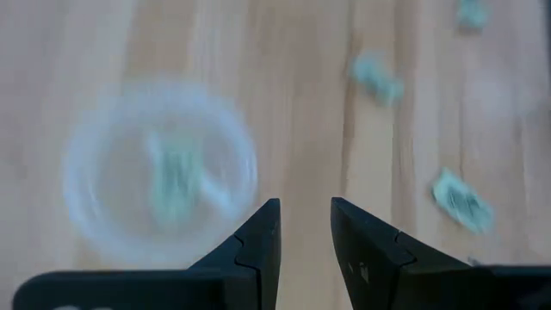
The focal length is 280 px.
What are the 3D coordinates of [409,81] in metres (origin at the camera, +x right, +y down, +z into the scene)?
(0.125, -0.073, 0.263)

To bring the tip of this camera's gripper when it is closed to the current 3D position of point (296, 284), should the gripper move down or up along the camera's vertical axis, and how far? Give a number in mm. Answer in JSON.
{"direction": "down", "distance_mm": 77}

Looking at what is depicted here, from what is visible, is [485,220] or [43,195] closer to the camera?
[43,195]

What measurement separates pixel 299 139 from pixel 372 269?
0.168m

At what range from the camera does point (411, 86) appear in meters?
0.262

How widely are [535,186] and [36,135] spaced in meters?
0.432

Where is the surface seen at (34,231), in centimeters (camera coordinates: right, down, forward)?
(-16.5, 4.9, 18.6)

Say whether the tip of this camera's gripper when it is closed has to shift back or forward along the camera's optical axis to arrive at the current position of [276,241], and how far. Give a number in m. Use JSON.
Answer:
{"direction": "back", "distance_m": 0.028}

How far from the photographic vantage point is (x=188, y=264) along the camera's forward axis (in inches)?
7.86

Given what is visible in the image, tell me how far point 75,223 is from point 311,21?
250mm

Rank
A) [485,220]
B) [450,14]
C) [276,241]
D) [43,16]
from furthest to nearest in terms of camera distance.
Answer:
1. [450,14]
2. [485,220]
3. [43,16]
4. [276,241]

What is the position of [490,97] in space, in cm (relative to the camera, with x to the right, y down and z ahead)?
(21.4, -6.1, 27.7)

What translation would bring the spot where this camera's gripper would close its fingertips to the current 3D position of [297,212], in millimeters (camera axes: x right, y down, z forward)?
(5, 24, 112)

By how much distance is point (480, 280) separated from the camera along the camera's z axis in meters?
0.037

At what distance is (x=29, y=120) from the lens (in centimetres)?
19.8

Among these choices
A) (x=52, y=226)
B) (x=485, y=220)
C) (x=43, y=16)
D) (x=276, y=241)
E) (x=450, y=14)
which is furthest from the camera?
(x=450, y=14)

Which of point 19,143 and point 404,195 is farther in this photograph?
point 404,195

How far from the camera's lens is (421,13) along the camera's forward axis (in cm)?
28.0

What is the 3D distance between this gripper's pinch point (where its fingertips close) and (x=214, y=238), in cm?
11.9

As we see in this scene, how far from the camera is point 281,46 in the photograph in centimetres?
24.5

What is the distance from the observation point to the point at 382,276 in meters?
0.065

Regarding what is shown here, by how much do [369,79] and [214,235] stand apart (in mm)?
189

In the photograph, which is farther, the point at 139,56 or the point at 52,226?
the point at 139,56

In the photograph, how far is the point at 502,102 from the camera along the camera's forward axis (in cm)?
27.9

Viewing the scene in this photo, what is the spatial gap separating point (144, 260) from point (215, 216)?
5.7 centimetres

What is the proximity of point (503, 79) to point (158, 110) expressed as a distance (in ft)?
1.099

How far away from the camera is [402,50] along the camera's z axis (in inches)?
10.54
